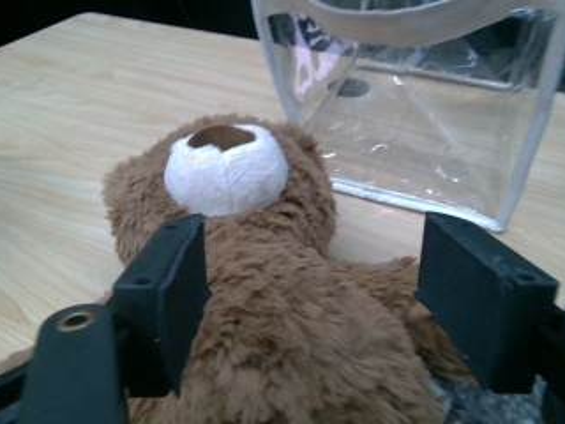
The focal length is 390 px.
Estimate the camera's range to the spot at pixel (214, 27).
About 168.1 cm from the camera.
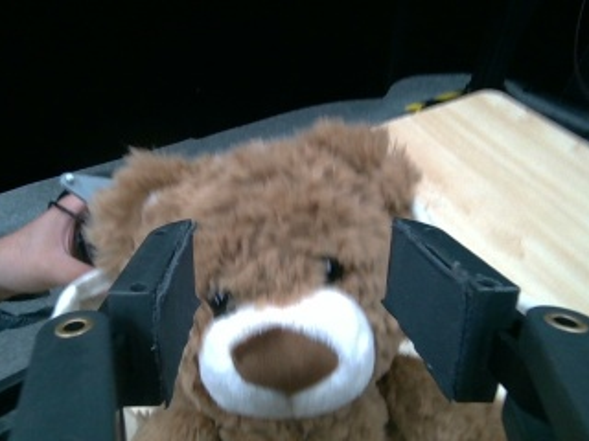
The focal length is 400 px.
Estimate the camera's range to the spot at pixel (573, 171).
About 46.8 cm from the camera.
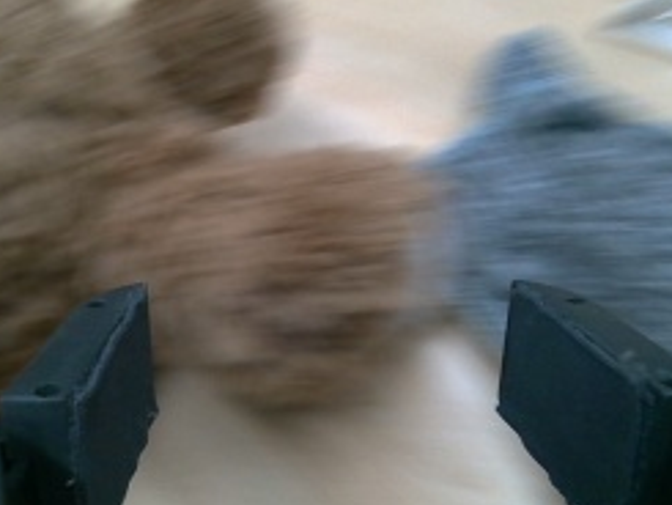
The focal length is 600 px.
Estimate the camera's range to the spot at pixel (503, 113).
About 25.2 cm from the camera.
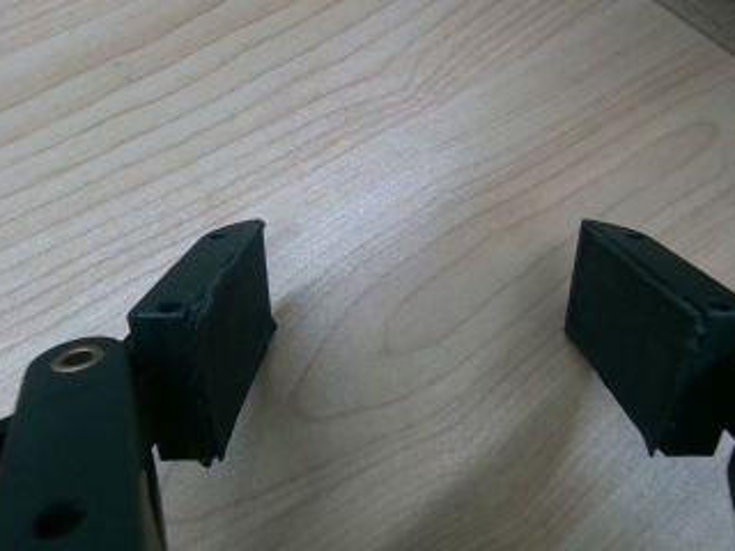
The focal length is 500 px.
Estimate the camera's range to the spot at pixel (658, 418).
About 7.0 cm from the camera.
